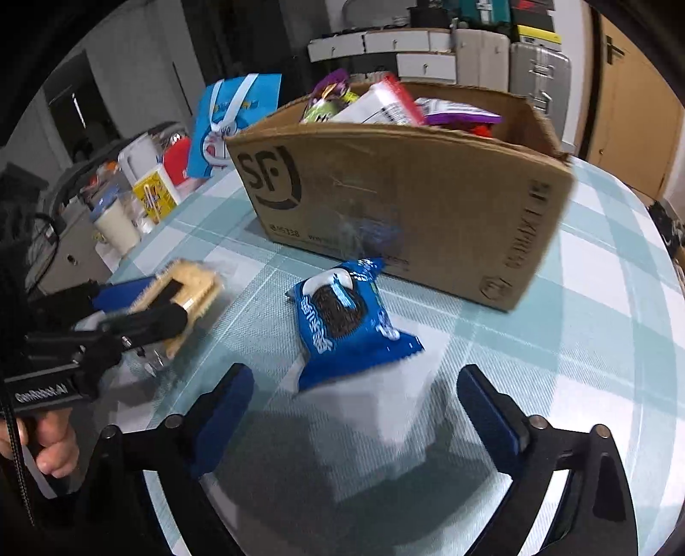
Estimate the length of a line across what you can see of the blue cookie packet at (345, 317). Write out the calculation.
Physical size ≈ 6.0 cm
Endpoints: (330, 270), (362, 371)
Size in pixels = √((362 - 330)² + (371 - 270)²) = 106 px
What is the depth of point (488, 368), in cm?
13.3
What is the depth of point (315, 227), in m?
0.178
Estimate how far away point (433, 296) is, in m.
0.168
